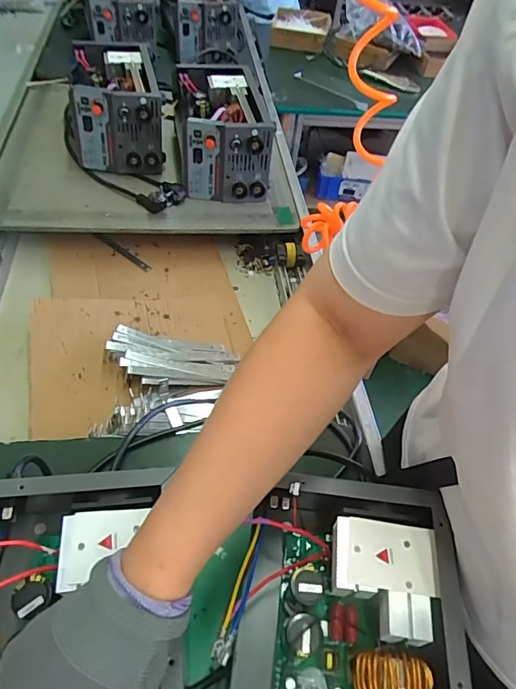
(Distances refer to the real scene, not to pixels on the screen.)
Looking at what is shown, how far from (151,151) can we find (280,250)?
32.7cm

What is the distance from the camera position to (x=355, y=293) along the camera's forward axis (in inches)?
12.14

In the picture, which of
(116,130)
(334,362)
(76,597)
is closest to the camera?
(76,597)

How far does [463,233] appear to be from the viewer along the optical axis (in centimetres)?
24.5

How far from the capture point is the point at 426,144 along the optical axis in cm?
24.3

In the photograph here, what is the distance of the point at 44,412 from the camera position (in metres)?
0.698

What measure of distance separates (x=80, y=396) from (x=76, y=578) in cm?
39.9

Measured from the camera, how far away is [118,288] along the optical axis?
2.806 feet

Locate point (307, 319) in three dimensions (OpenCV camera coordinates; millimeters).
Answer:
(35, -18, 340)

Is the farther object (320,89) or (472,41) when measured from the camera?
(320,89)

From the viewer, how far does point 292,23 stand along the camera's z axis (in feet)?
5.128

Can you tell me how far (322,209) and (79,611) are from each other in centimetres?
55.6

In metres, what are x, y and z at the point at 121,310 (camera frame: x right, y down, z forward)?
(-0.236, -0.059, 0.823)

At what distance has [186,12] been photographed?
1214 mm

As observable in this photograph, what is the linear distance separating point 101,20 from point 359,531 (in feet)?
4.281

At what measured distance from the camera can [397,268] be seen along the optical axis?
27.5cm

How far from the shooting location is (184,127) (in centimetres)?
87.5

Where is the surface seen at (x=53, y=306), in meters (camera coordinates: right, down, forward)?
(-0.340, -0.064, 0.792)

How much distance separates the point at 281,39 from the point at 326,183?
480 millimetres

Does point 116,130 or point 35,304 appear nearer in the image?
point 35,304

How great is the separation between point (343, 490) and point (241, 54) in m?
1.432

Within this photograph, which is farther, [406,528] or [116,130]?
[116,130]

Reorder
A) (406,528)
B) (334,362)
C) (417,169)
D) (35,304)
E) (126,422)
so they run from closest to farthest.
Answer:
(417,169) < (334,362) < (406,528) < (126,422) < (35,304)
